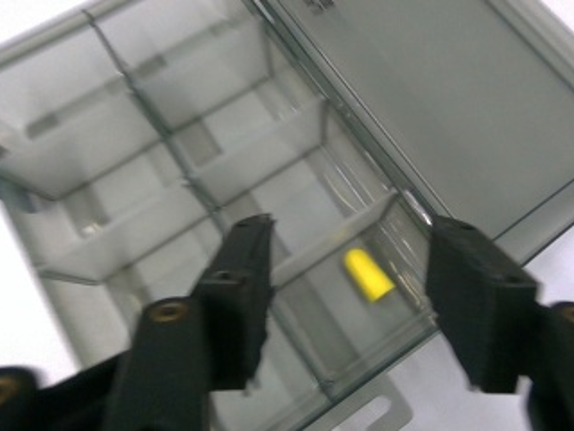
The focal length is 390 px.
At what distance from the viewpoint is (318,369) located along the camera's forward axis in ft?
0.553

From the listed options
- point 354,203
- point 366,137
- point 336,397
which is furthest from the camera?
point 354,203

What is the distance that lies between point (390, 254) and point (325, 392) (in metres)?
0.069

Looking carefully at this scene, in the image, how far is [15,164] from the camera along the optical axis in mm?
164

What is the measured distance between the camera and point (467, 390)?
163 mm

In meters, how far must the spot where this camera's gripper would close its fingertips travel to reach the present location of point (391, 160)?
0.060

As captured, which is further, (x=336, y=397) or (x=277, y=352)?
(x=277, y=352)

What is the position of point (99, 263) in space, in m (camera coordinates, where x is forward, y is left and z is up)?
(0.168, 0.078, -0.020)

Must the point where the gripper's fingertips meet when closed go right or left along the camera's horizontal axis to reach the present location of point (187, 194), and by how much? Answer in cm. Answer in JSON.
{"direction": "left", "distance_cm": 5.6}

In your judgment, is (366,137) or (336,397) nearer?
(336,397)

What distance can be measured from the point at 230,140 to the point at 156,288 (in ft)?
0.262

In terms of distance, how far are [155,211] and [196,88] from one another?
0.064m

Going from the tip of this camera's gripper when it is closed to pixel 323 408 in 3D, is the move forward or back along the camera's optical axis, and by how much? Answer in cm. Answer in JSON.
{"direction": "forward", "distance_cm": 1.8}

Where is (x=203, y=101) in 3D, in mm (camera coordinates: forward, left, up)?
(195, 41, 56)

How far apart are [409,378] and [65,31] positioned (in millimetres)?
216

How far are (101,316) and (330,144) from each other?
13.5cm

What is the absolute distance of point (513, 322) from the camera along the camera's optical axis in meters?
0.068

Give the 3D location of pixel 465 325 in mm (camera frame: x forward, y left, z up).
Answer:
(79, -37, -23)

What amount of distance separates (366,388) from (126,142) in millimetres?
151

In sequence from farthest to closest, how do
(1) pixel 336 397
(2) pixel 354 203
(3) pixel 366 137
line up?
(2) pixel 354 203
(3) pixel 366 137
(1) pixel 336 397

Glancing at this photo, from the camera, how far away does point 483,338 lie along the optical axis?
0.071 m

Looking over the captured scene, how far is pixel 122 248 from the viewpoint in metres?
0.169

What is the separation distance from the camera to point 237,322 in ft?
0.239

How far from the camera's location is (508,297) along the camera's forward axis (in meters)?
0.067

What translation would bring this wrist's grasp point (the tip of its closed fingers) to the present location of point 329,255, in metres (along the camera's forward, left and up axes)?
(0.069, -0.004, -0.012)

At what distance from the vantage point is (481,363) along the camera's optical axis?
0.236 ft

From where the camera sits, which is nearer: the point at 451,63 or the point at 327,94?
the point at 327,94
